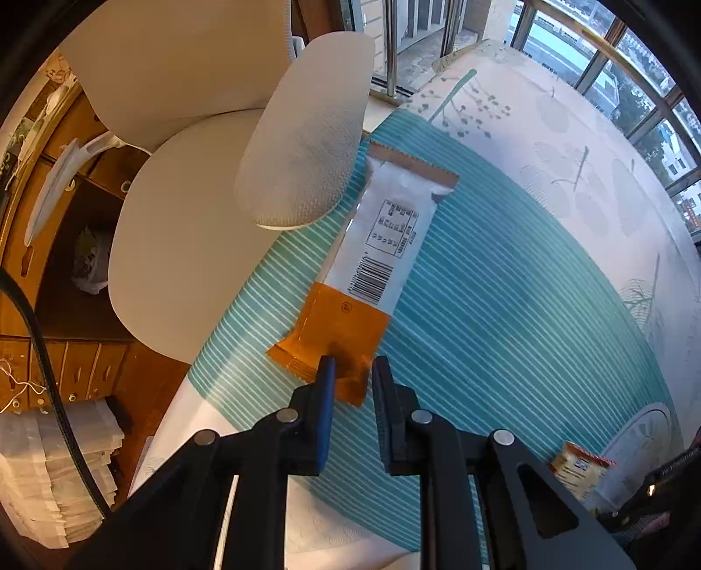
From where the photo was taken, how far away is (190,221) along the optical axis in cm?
37.7

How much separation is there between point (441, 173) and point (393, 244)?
0.162 ft

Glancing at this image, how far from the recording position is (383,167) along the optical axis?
12.9 cm

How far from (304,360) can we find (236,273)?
0.288 metres

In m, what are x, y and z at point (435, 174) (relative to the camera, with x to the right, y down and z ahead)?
(0.046, -0.064, 0.126)

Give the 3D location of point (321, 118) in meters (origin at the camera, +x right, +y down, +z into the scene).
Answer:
(-0.014, -0.090, 0.114)

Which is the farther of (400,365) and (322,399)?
(400,365)

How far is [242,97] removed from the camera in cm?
33.5

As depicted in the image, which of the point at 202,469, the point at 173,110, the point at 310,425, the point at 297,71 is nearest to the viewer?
the point at 202,469

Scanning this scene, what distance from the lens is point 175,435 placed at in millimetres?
144

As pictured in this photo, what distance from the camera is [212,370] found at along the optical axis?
14.7 centimetres

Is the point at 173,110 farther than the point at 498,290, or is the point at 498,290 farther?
the point at 173,110

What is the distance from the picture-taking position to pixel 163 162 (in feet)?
1.292

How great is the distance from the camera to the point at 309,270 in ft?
0.480

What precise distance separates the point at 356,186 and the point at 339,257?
0.049 meters

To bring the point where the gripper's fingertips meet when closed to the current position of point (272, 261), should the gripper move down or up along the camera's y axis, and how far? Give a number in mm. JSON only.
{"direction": "up", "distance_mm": 55}

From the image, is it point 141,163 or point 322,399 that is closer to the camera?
point 322,399

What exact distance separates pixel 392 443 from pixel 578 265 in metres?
0.163

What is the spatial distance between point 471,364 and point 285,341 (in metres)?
0.098

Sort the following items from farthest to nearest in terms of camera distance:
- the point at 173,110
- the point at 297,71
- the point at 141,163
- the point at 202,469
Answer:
the point at 141,163
the point at 173,110
the point at 297,71
the point at 202,469

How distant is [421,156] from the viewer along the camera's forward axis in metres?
0.147

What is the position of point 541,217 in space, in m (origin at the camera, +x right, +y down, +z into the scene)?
(0.124, -0.051, 0.136)

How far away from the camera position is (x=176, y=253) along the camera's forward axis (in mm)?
377

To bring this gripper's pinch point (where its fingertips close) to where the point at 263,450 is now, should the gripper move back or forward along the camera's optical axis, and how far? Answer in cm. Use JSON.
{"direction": "back", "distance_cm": 6.9}

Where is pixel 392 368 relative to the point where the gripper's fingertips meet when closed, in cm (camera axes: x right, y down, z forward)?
(2.3, 0.3, 0.8)

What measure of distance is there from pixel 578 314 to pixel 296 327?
171 millimetres

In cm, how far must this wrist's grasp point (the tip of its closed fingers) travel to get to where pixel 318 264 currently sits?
5.7
